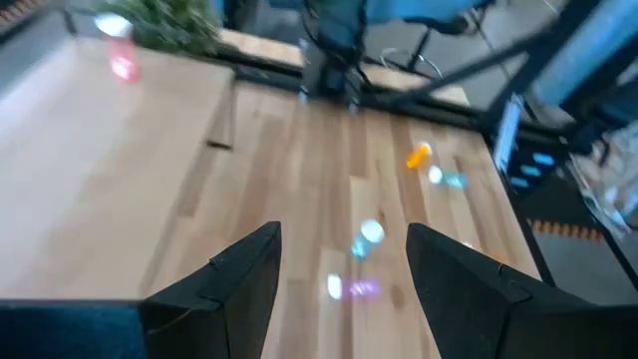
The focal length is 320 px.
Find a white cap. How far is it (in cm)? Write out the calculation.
Position in the image: (373, 233)
Edges: (363, 221), (381, 240)
Span in the image = sqrt((381 - 363)**2 + (240 - 221)**2) = 26 px
Actual span ~ 3.3 cm
Depth = focal length * actual span / span in the image = 320 * 3.3 / 26 = 40.6 cm
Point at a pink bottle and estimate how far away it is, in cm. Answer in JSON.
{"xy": [114, 25], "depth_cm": 32.4}
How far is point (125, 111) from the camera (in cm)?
33.1
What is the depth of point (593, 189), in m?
2.076
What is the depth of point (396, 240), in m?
0.490
